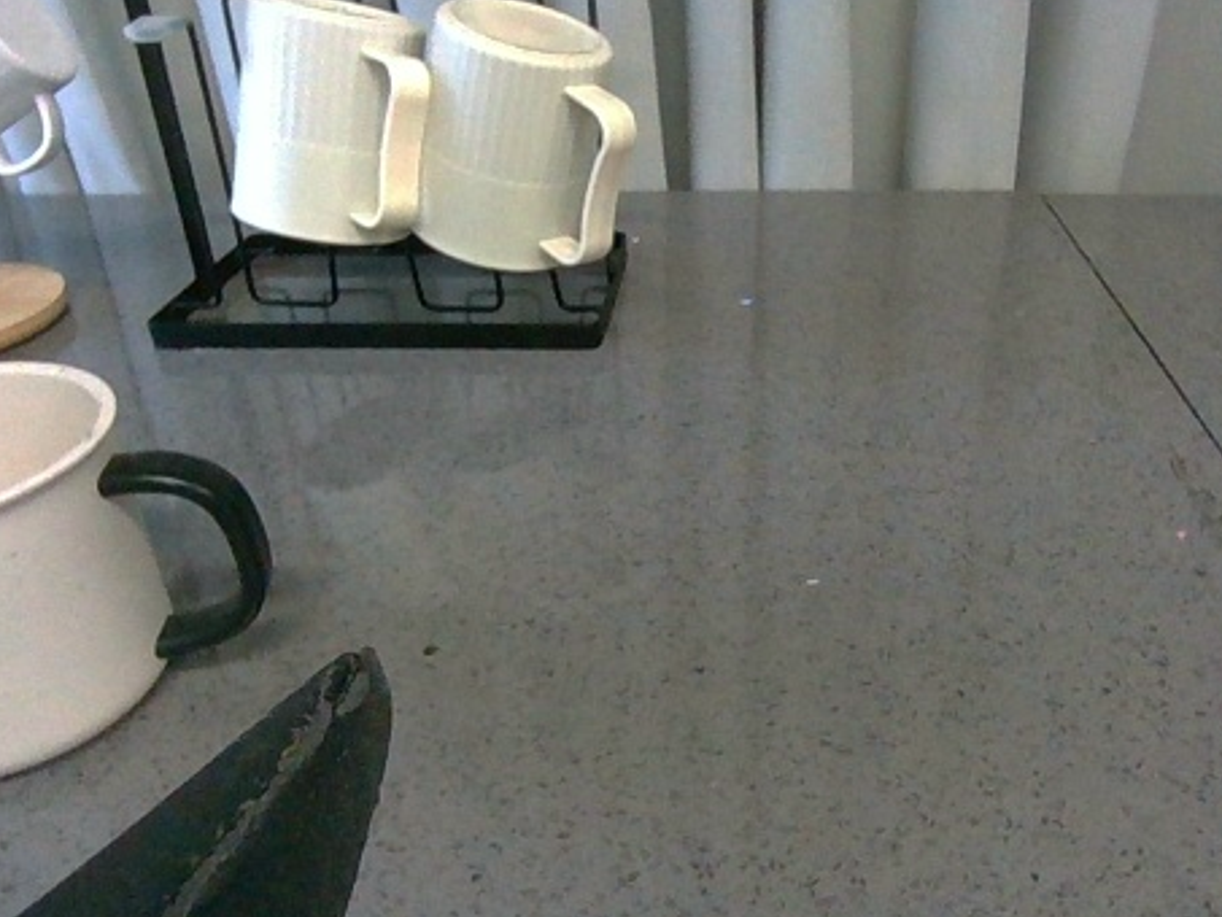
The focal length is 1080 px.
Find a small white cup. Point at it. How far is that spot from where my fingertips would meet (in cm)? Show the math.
Where the fingertips would meet: pixel (787, 672), depth: about 10.0 cm
Small white cup: pixel (333, 79), depth: about 45.5 cm
Forward = object depth - fingertip depth = 45.5 - 10.0 = 35.5 cm
Right of the fingertips: about -16.5 cm
Down from the fingertips: about -17.2 cm
Total distance = sqrt(forward^2 + right^2 + down^2) = sqrt(35.5^2 + (-16.5)^2 + (-17.2)^2) = 42.8 cm
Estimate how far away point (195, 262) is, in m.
0.573
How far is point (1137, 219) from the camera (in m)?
0.678
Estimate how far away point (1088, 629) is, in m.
0.341
